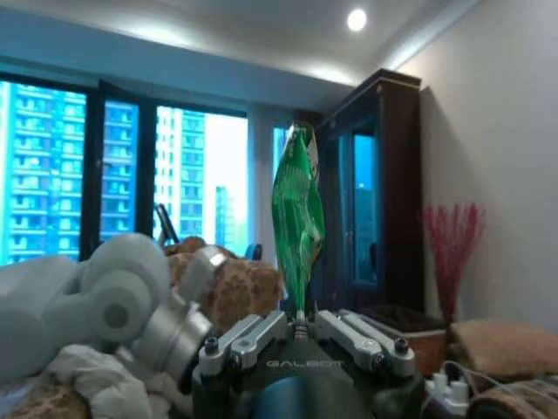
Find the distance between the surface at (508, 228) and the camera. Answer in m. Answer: The surface at (508, 228) sits about 1.763 m away.
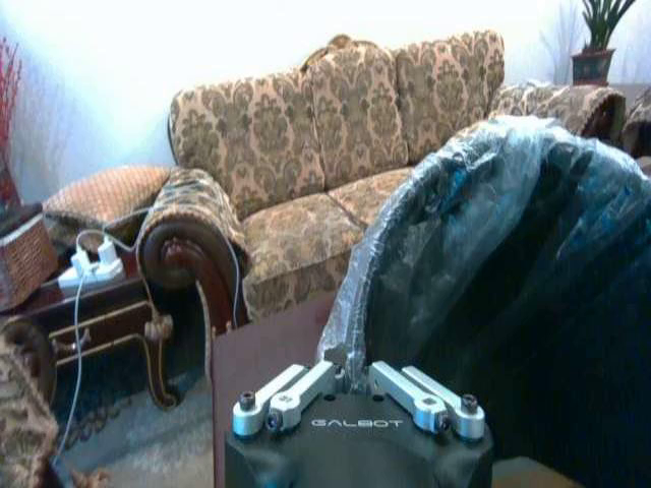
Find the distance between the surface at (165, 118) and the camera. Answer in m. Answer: The surface at (165, 118) sits about 1.893 m away.
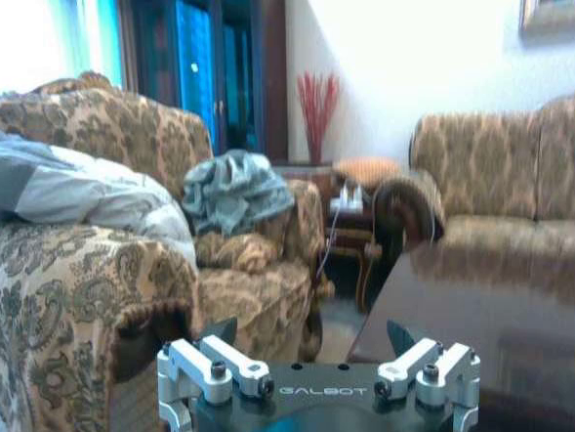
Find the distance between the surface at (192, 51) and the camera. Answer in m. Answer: The surface at (192, 51) sits about 3.071 m away.
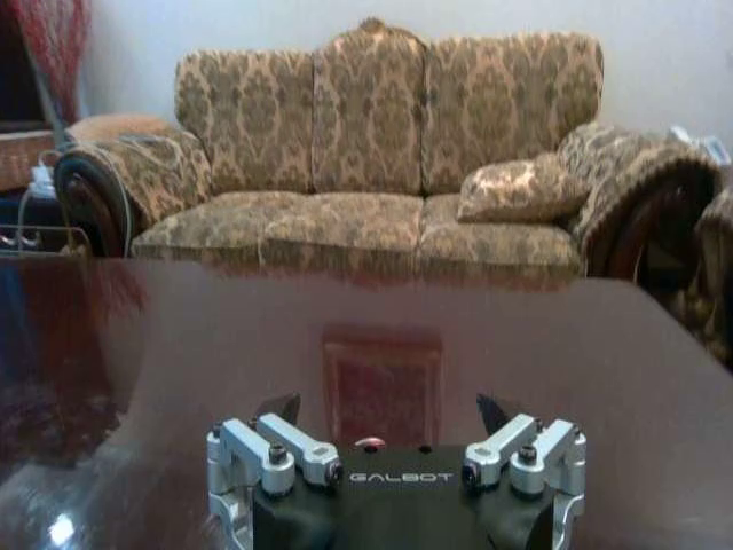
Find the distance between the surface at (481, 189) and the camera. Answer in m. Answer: The surface at (481, 189) sits about 1.365 m away.
